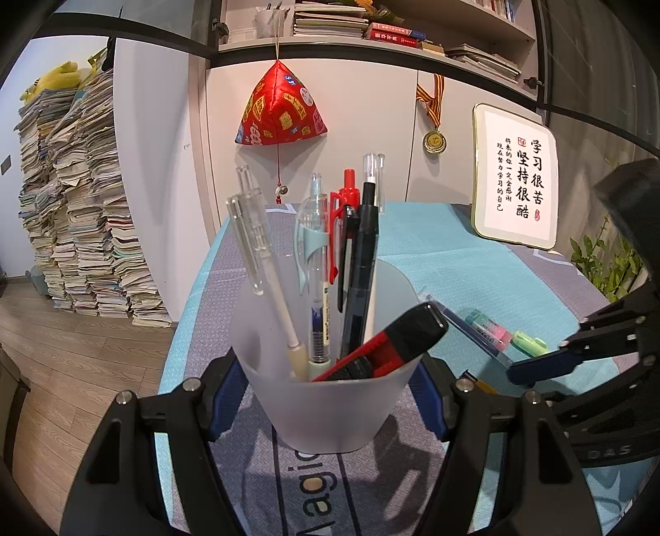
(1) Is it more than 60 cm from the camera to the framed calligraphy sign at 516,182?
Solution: no
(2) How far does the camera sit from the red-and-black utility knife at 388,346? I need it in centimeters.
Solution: 7.8 cm
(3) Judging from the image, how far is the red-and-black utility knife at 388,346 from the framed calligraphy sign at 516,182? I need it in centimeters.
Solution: 42.1 cm
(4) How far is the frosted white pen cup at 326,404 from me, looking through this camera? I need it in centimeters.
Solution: 7.7 cm
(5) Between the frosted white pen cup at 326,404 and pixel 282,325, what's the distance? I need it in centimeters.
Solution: 4.2 cm
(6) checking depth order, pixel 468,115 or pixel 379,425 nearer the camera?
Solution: pixel 379,425
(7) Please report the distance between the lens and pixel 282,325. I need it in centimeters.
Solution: 10.8 cm
